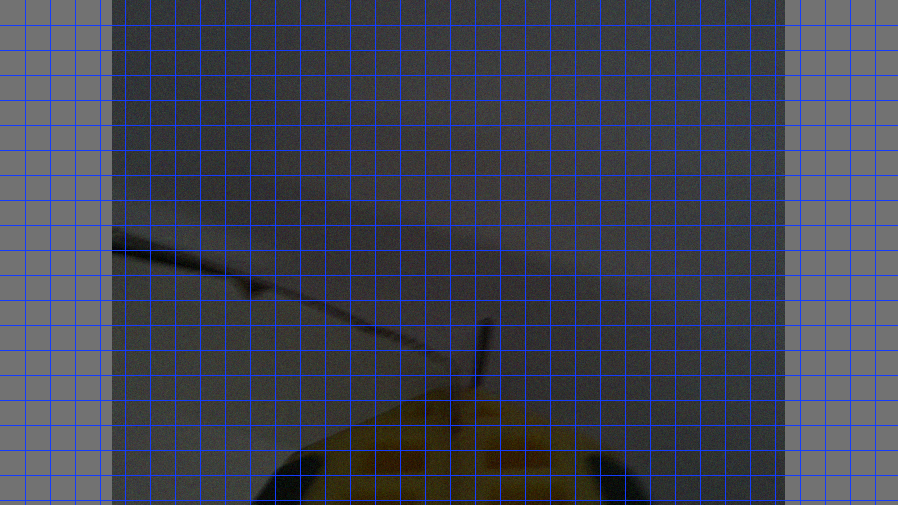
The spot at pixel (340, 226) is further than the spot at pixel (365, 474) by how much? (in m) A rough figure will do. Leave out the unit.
0.19
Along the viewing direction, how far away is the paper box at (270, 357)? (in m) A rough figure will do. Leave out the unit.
0.22
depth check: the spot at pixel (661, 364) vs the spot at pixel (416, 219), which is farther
spot at pixel (416, 219)
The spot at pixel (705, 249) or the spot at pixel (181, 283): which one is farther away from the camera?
spot at pixel (181, 283)
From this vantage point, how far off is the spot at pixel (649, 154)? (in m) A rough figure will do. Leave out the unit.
0.25
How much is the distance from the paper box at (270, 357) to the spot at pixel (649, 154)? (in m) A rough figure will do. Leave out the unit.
0.25
